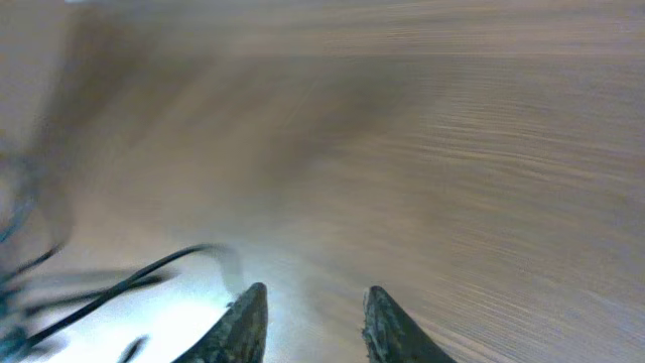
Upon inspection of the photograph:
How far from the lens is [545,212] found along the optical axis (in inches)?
9.77

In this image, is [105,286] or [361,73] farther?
[105,286]

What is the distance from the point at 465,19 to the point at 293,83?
0.196 metres

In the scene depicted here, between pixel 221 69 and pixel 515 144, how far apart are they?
0.390 m

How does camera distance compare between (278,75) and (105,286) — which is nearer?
(278,75)

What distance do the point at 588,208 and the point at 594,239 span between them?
22 millimetres

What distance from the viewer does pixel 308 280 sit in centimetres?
33.5

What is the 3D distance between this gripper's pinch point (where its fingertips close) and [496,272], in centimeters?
21.6

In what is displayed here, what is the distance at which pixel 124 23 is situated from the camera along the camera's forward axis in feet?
2.140

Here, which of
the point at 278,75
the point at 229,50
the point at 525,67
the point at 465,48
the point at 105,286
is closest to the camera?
the point at 525,67

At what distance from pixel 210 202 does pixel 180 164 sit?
8.9 centimetres

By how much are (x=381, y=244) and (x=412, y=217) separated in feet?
0.127

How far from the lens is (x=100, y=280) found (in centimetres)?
51.4

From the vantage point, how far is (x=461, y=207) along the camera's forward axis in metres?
0.278

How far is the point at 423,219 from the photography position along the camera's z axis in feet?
0.955

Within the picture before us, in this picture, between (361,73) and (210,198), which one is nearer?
(361,73)

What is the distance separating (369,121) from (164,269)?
1.105 ft

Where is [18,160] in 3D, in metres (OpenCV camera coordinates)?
(-0.698, -0.046, 0.751)

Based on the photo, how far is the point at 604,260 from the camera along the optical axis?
0.741 feet

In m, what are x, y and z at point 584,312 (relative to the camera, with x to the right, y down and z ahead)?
(0.184, 0.091, 0.225)

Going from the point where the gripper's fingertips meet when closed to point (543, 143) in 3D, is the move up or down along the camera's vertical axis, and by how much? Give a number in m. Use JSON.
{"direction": "up", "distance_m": 0.064}

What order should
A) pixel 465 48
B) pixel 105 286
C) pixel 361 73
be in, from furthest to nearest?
1. pixel 105 286
2. pixel 361 73
3. pixel 465 48

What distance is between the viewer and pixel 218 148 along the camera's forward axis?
17.36 inches

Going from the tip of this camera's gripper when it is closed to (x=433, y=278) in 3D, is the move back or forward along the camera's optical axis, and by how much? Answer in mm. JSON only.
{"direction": "forward", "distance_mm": 183}

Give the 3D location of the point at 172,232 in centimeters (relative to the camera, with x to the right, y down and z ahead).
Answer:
(-20.3, 7.2, 45.1)

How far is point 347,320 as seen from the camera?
1.006 feet

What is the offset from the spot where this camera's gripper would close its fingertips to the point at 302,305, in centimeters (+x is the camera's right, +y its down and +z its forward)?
(-1.7, 9.2, 23.8)
